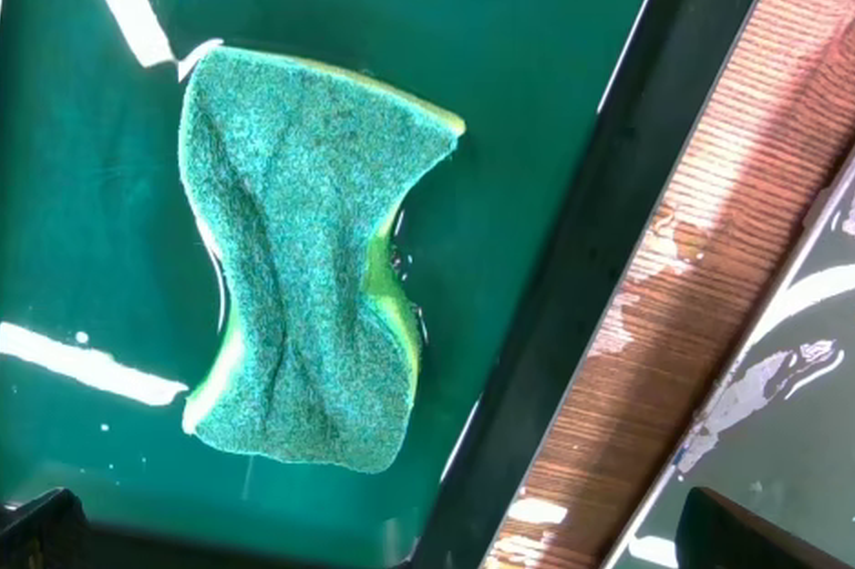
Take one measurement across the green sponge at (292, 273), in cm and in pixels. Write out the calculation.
Actual span ≈ 11.2 cm
Edge pixels: (258, 456), (331, 65)
Apparent span = sqrt((331 - 258)^2 + (456 - 65)^2) = 398 px
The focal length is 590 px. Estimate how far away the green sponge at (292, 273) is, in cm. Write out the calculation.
Depth = focal length * actual span / apparent span = 590 * 11.2 / 398 = 16.6 cm
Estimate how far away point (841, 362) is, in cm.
21.7
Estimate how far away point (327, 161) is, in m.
0.147
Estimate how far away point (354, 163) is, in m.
0.147
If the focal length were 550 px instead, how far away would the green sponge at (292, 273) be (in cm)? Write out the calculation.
Depth = focal length * actual span / apparent span = 550 * 11.2 / 398 = 15.5 cm
